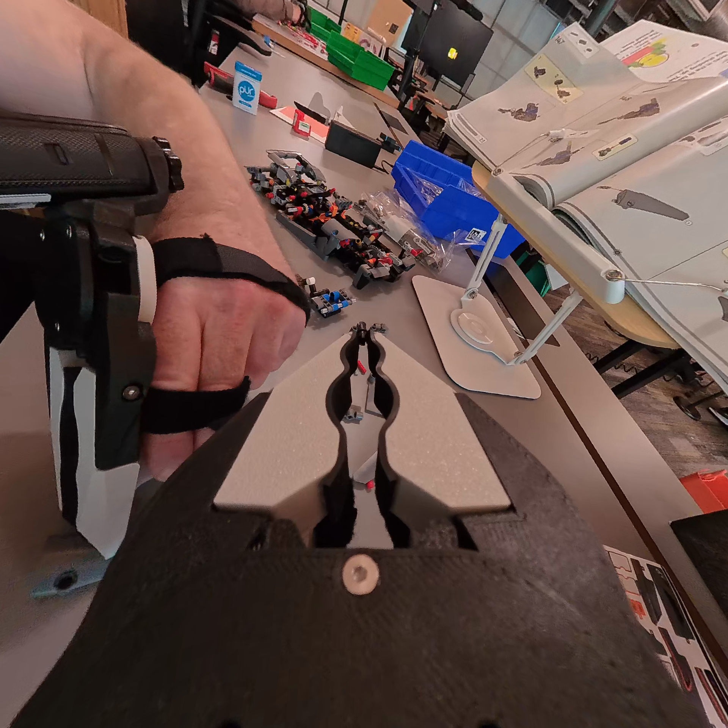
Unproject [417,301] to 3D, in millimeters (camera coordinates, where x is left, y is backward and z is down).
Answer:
(-81, -461, -95)

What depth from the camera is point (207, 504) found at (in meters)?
0.063

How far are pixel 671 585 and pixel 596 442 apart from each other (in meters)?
0.160

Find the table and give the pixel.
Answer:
(299, 98)

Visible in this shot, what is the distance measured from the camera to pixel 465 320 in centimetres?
45.6

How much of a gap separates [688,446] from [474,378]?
3.040 meters

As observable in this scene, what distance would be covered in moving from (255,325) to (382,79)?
2007 millimetres

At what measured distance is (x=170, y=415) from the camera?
0.450 feet

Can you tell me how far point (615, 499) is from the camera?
0.361 metres

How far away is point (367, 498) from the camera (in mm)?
240

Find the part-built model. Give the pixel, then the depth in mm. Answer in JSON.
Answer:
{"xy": [327, 220], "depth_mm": 431}

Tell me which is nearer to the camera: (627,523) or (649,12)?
(627,523)

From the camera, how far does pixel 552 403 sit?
43.5 cm

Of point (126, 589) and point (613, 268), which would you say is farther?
point (613, 268)

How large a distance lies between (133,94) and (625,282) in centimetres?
40.7

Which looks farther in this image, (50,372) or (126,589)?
(50,372)

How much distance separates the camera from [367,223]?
0.468 m

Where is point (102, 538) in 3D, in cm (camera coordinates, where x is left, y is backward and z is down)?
(12.3, -14.4, 8.2)

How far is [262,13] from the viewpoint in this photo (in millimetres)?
1498
